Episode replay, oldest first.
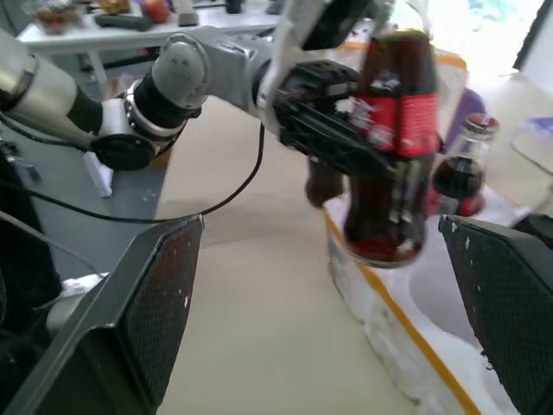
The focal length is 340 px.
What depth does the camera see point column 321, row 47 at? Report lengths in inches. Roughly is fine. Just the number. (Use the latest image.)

9

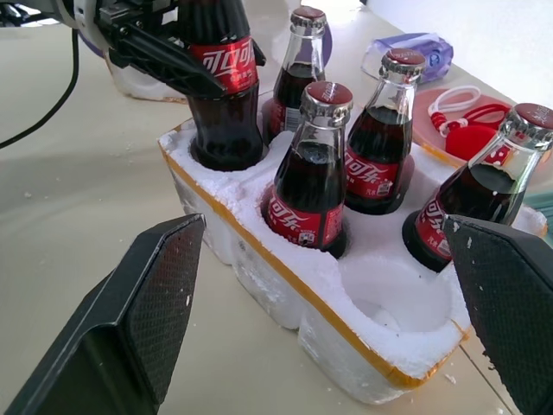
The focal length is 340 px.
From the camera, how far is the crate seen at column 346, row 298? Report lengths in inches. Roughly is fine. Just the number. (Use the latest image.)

8

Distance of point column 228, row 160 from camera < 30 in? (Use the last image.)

yep

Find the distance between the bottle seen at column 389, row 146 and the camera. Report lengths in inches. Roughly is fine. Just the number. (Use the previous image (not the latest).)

7

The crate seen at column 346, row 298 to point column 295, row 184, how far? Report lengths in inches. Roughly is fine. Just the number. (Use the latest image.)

3

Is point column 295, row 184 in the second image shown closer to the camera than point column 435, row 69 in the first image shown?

nope

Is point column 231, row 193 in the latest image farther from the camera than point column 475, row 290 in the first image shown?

yep

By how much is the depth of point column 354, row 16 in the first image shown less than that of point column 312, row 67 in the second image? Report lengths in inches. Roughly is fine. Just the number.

3

